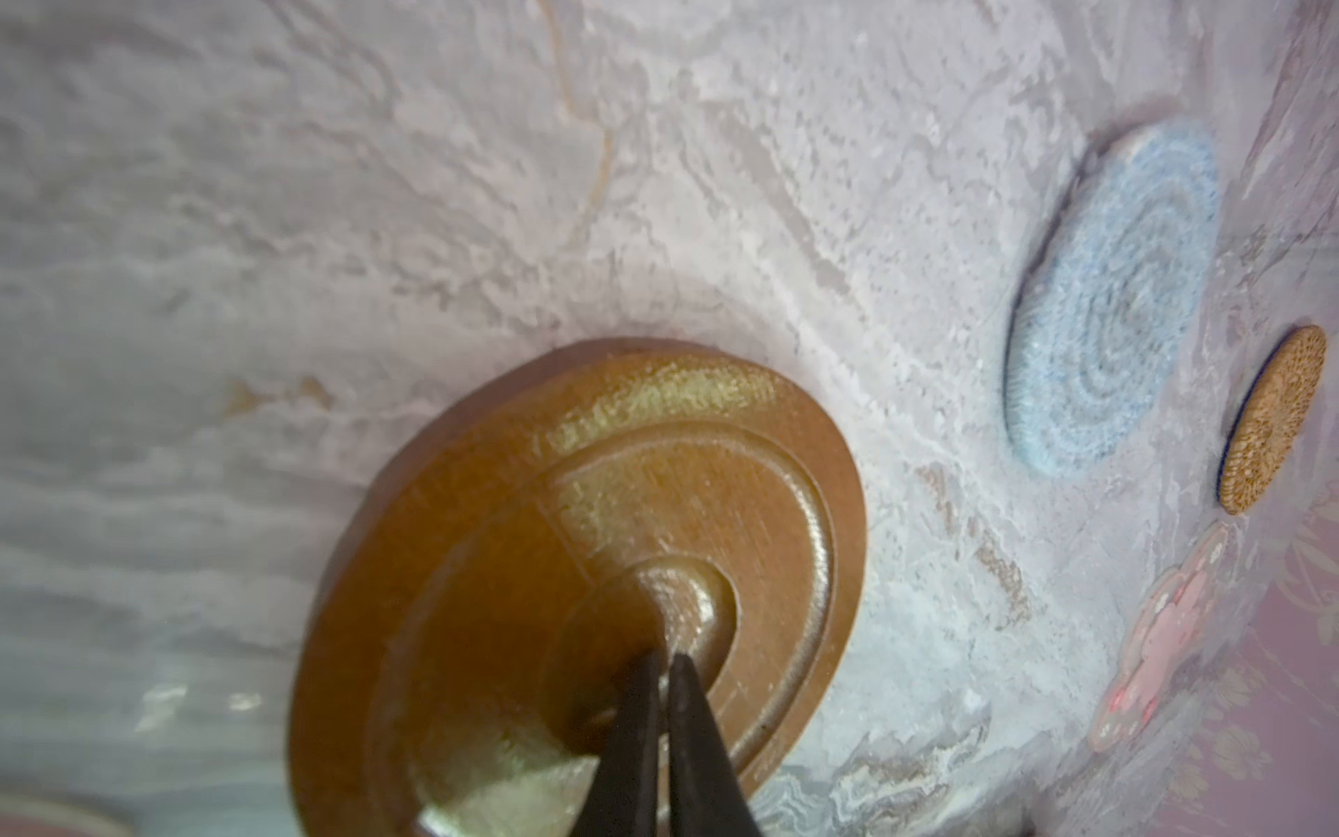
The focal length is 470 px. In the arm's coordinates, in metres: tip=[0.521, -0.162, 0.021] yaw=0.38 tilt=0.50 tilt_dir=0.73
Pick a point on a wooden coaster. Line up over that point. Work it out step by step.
Wooden coaster: pixel (688, 448)
Going straight down, the gripper lands at: (644, 655)
Offset right in the image ~ 0.004 m
Offset up in the image ~ 0.047 m
Image right, in the arm's axes = (cos(yaw), sin(yaw)) = (cos(0.38), sin(0.38)) = (0.929, 0.371)
Image up, in the arm's axes = (-sin(yaw), cos(yaw)) = (-0.371, 0.929)
Move = offset right * image right + offset up * image up = 0.004 * (0.929, 0.371) + 0.047 * (-0.371, 0.929) = (-0.014, 0.045) m
Target = tip + move = (0.521, -0.162) + (-0.014, 0.045) = (0.507, -0.117) m
Length of the move = sqrt((-0.014)**2 + 0.045**2) = 0.047 m
Lined up before moving (within 0.02 m)? 0.047 >= 0.02, so no
